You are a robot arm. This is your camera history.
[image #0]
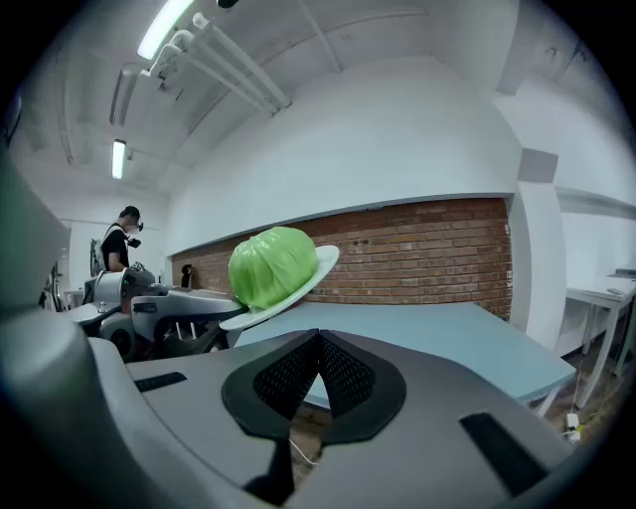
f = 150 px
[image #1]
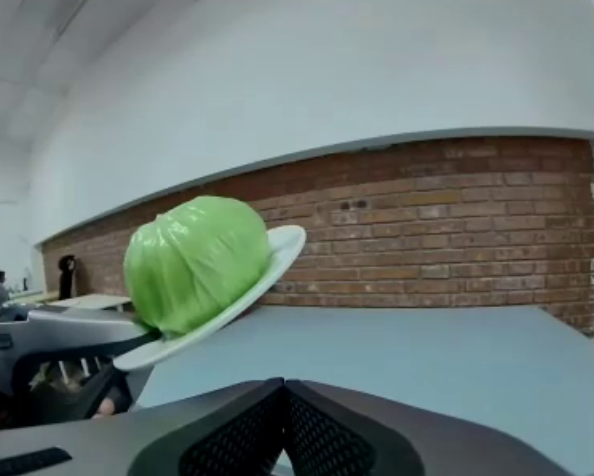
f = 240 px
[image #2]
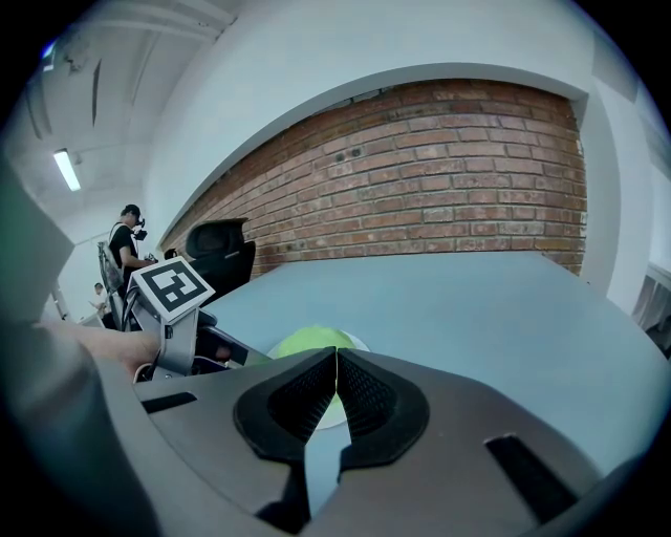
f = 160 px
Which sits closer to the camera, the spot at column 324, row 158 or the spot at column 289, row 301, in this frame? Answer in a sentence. The spot at column 289, row 301 is the nearer one.
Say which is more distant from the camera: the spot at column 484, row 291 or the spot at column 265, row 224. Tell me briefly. The spot at column 265, row 224.
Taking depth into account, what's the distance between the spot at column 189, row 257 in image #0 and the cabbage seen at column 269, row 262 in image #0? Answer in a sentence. It comes to 303.9 centimeters.
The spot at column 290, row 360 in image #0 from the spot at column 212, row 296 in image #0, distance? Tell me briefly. Around 10.4 centimeters, point to point.
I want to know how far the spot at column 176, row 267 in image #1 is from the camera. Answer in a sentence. It's about 11.3 centimeters away.
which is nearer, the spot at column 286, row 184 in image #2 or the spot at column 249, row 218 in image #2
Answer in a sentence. The spot at column 286, row 184 in image #2 is the nearer one.
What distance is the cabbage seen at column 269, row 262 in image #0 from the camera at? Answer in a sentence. It's 12.1 centimeters away.
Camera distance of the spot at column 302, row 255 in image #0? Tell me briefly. About 13.7 centimeters.
